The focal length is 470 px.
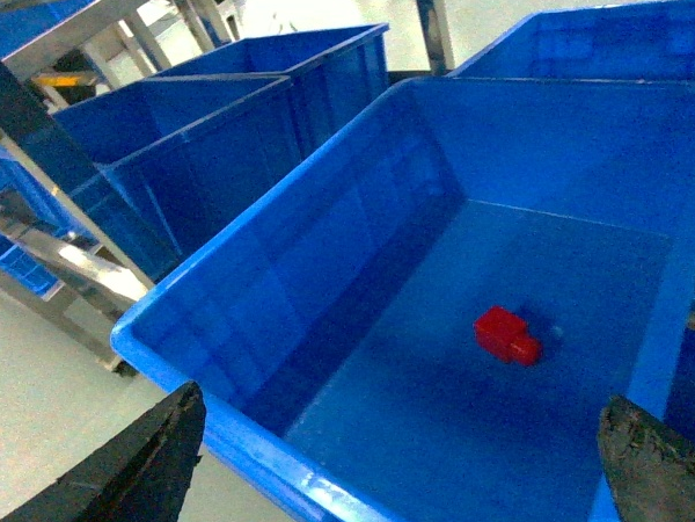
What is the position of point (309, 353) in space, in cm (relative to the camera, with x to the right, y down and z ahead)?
(-3.9, 9.7, 48.0)

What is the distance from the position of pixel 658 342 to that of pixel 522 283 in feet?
0.863

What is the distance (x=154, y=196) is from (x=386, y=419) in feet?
1.393

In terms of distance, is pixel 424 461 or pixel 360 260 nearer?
pixel 424 461

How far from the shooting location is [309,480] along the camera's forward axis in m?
0.214

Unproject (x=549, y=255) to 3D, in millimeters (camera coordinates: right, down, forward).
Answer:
(220, -5, 500)

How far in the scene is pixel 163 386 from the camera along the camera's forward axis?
0.940ft

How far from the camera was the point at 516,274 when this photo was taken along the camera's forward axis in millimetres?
495

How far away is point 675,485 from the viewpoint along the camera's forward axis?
76mm

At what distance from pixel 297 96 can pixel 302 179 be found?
435mm

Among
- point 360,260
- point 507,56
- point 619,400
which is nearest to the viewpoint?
point 619,400

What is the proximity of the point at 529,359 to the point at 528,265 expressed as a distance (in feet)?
0.429

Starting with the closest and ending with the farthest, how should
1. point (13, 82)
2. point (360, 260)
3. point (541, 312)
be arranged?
point (13, 82)
point (541, 312)
point (360, 260)

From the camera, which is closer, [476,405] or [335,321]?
[476,405]

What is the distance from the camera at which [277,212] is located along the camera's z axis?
16.64 inches

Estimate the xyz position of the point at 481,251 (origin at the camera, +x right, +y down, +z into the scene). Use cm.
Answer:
(15.3, -1.0, 53.1)

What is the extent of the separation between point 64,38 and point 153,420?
1.465m

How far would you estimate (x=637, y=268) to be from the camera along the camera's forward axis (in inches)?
17.86

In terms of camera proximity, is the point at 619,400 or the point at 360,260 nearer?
the point at 619,400

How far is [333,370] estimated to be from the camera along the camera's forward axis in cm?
45.9

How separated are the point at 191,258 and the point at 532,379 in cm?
30.8

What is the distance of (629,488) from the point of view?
0.086m

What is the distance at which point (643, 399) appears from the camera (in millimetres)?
204
